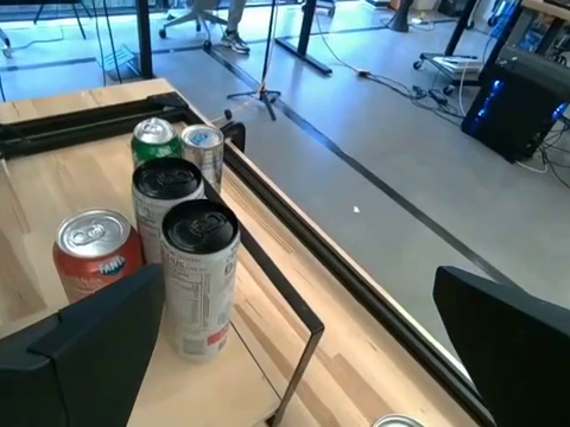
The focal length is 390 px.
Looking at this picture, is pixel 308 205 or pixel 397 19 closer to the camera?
pixel 308 205

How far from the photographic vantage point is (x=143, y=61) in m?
2.573

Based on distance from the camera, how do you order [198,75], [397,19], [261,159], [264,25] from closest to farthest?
1. [261,159]
2. [198,75]
3. [264,25]
4. [397,19]

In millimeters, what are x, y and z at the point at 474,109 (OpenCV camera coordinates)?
(1359, -746, 2797)

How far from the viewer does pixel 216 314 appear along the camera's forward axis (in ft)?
1.023

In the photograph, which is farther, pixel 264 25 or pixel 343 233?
pixel 264 25

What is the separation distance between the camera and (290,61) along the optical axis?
3.345 m

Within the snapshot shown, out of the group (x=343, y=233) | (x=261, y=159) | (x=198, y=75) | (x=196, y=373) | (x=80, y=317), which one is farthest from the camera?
(x=198, y=75)

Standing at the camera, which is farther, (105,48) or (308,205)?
(105,48)

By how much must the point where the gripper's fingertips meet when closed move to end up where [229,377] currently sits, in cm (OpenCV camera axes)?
(-5.9, 13.5, 24.6)

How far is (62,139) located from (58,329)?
26.21 inches

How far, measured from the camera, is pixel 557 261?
199.6cm

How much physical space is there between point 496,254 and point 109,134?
1.907 m

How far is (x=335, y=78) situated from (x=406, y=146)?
1.002 m

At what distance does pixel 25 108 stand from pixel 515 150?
2.824 m

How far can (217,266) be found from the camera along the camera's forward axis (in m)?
0.269

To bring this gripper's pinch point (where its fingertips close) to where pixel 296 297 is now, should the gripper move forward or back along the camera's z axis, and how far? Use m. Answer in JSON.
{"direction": "forward", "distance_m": 0.169}

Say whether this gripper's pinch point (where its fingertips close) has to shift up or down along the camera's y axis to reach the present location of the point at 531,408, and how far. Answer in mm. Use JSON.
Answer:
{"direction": "down", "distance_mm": 19}

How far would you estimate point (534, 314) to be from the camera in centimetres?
7.5

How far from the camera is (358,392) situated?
411 millimetres

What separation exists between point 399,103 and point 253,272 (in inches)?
112.94

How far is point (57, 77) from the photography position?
2.403 m

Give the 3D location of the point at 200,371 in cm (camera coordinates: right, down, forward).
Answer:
(-7.9, 14.7, 35.4)

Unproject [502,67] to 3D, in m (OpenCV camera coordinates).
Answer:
(1.429, -0.963, 2.554)

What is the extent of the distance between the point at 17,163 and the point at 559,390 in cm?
69.4

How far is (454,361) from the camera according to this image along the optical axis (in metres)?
0.444

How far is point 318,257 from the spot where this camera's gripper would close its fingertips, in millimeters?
436
